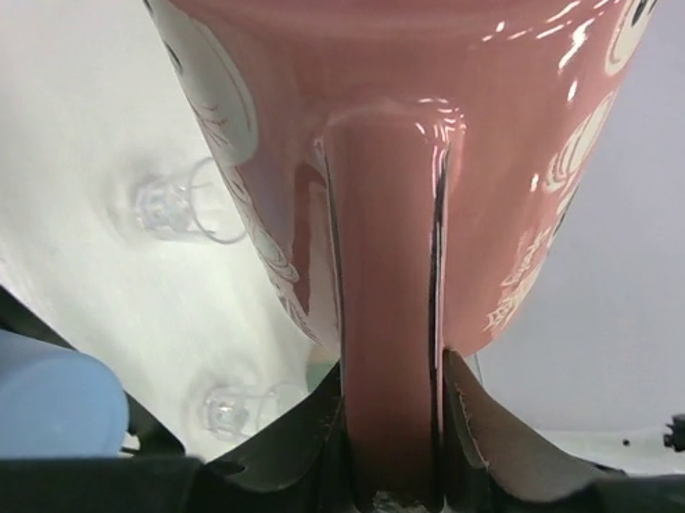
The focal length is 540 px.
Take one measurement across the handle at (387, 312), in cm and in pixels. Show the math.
Physical size ≈ 1.9 cm
Edges: (340, 312), (440, 312)
Apparent size = 440 − 340 = 100 px
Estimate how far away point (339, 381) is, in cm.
11.7
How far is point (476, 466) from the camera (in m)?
0.075
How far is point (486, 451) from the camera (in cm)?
8.2
